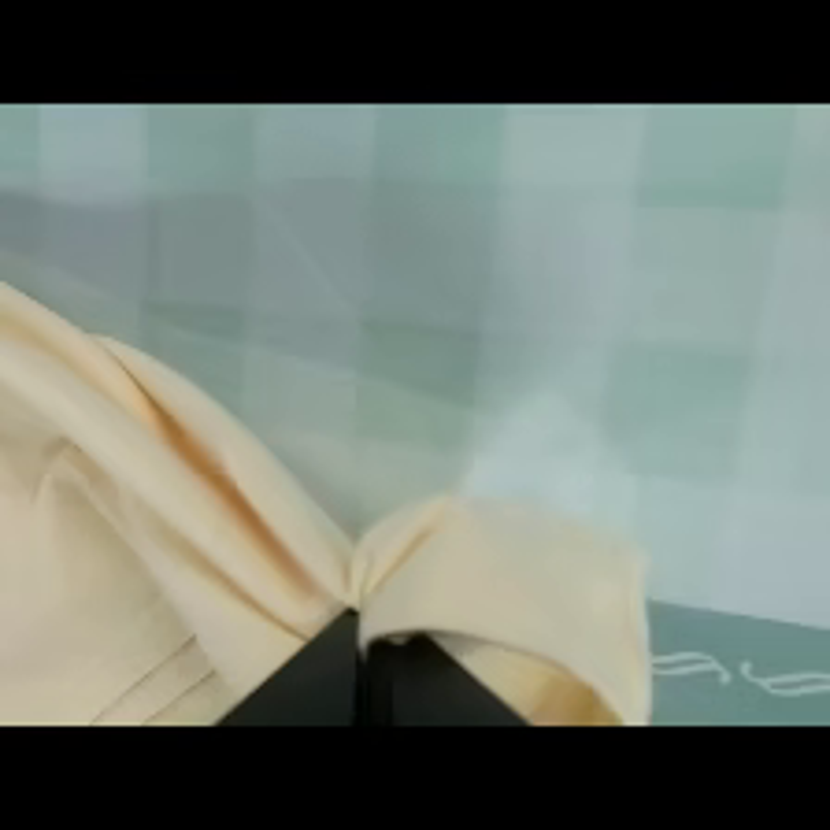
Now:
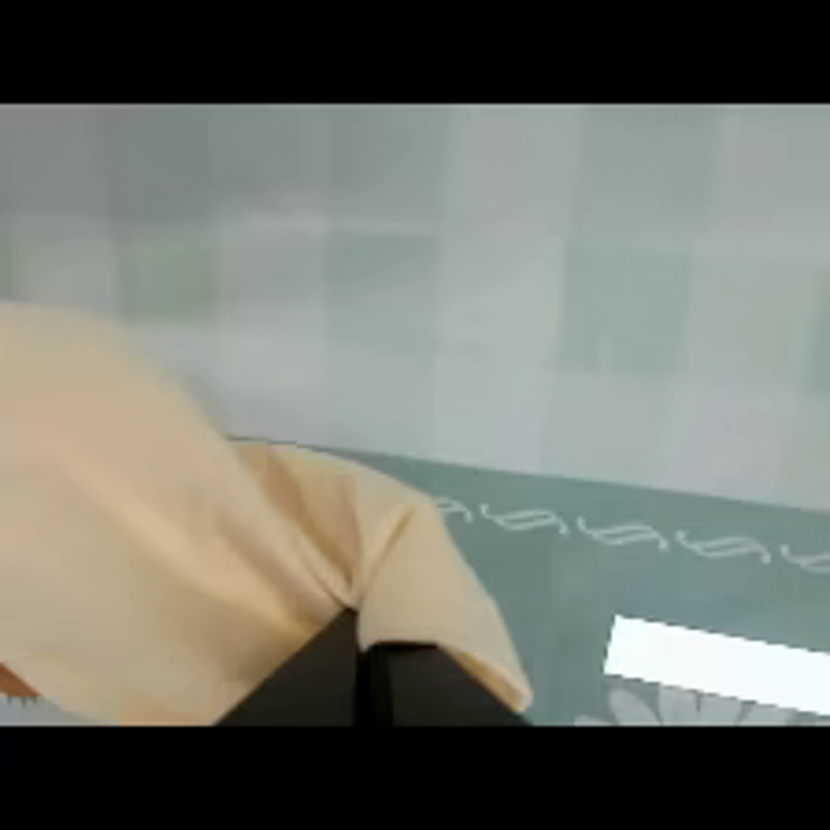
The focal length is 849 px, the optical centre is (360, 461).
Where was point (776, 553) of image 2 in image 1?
out of view
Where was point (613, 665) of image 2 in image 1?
out of view
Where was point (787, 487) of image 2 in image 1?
out of view
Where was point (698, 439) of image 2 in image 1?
[779, 563]
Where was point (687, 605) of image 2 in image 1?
out of view
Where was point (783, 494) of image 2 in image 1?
out of view
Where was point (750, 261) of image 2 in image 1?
out of view
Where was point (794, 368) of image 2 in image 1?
out of view
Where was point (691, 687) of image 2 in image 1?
out of view
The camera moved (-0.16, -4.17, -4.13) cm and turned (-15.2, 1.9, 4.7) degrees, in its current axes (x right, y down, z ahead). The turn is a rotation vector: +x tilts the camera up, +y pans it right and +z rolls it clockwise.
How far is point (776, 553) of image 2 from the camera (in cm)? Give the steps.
Same point in image 1: out of view, so can't triangulate
Depth ≈ 32.3 cm
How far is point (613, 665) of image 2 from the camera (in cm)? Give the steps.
Same point in image 1: out of view, so can't triangulate
Depth ≈ 36.1 cm
